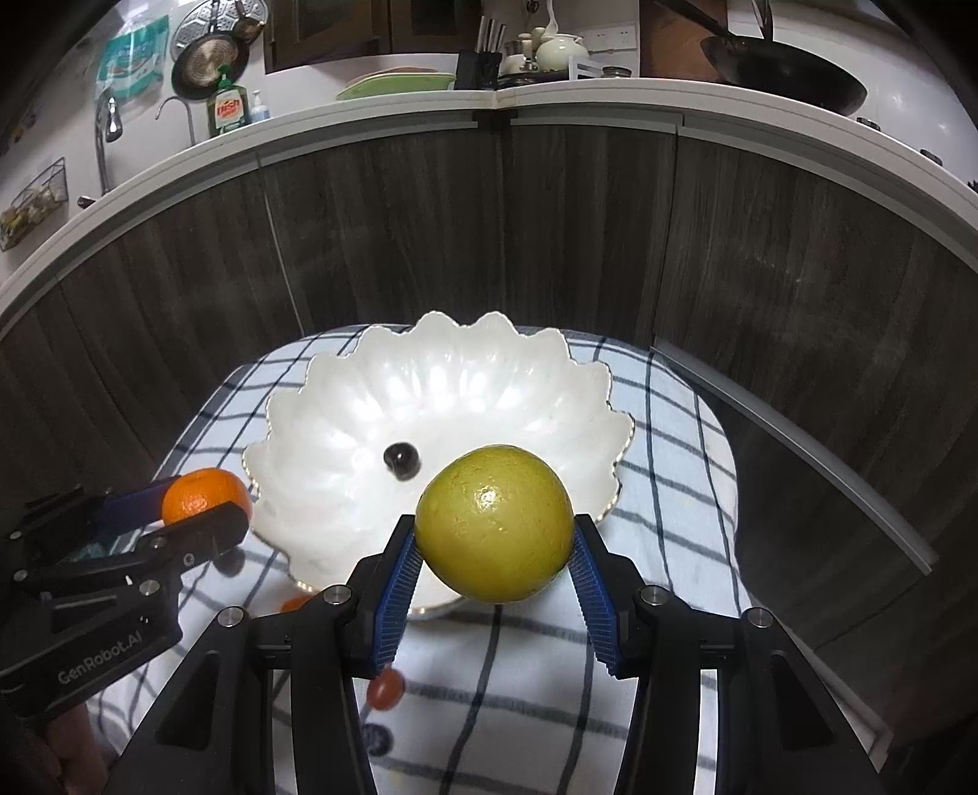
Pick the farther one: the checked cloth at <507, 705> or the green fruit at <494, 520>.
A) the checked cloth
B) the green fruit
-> A) the checked cloth
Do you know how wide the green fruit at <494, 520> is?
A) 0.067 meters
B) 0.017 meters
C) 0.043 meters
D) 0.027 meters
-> C) 0.043 meters
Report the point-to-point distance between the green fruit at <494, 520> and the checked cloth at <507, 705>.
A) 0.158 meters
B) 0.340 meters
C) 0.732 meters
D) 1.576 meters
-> A) 0.158 meters
